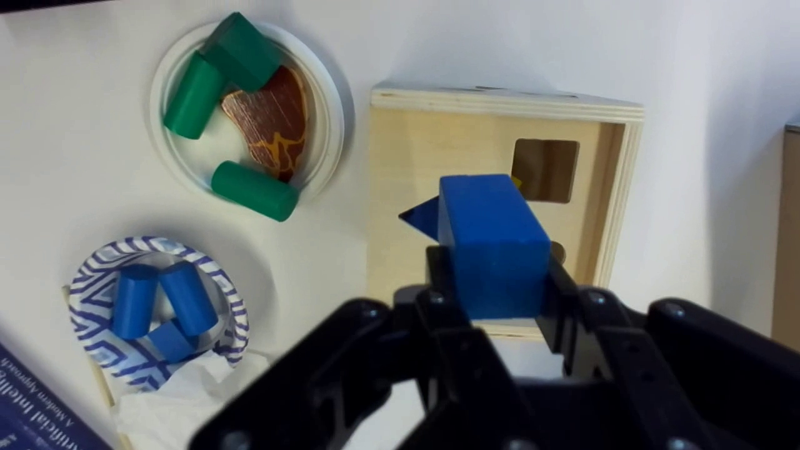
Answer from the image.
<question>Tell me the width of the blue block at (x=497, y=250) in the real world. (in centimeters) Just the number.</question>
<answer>3.2</answer>
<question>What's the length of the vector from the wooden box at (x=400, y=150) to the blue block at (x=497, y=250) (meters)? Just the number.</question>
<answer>0.114</answer>
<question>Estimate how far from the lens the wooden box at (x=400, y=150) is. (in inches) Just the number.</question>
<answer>9.5</answer>
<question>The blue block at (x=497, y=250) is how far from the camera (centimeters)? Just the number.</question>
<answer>14.3</answer>
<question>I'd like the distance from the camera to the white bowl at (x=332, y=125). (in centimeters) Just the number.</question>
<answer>35.6</answer>
